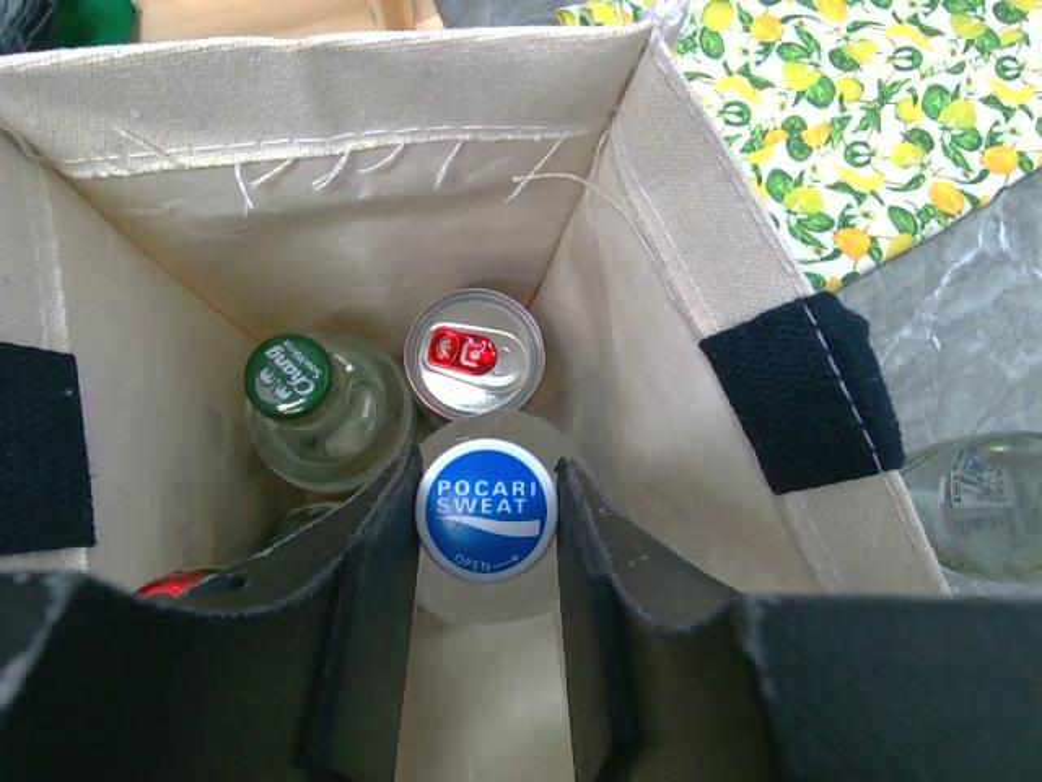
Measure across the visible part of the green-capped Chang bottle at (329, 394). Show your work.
Real size: about 5.9 cm
Edges: (329, 334), (329, 492)
Size in the image = 492 - 334 = 158 px
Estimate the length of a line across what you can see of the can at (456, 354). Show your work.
Real size: about 5.1 cm
Edges: (404, 364), (540, 339)
Size in the image = sqrt((540 - 404)^2 + (364 - 339)^2) = 138 px
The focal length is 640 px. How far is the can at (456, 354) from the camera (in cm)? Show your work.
Depth = focal length * real size / size in the image = 640 * 5.1 / 138 = 23.7 cm
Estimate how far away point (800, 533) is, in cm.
12.3
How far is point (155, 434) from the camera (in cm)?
16.6
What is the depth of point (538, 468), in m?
0.131
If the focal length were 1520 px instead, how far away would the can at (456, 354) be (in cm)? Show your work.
Depth = focal length * real size / size in the image = 1520 * 5.1 / 138 = 56.2 cm
